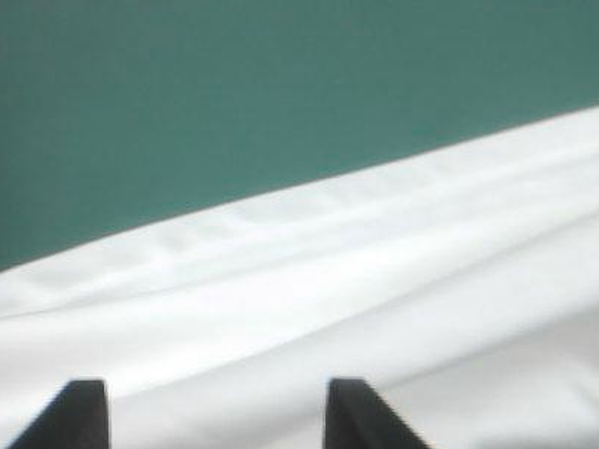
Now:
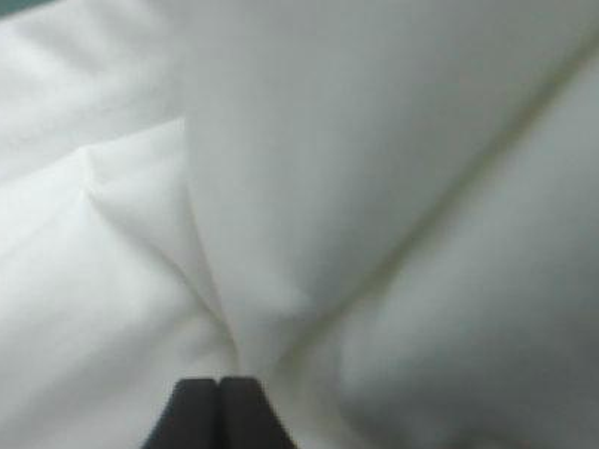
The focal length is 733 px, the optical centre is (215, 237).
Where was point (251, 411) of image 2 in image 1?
on the gripper
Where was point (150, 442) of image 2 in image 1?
on the gripper
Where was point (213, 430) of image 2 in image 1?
on the gripper
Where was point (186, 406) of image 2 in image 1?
on the gripper
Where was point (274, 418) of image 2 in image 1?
on the gripper
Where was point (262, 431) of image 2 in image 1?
on the gripper
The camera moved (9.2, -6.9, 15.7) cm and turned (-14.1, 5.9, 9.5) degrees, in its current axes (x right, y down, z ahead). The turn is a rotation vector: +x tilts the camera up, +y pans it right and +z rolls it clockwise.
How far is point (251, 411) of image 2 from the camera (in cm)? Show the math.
Same point in image 1: it moves with the camera, so can't triangulate
Depth ≈ 10.2 cm
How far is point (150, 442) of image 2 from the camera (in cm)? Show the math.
Same point in image 1: it moves with the camera, so can't triangulate
Depth ≈ 9.4 cm
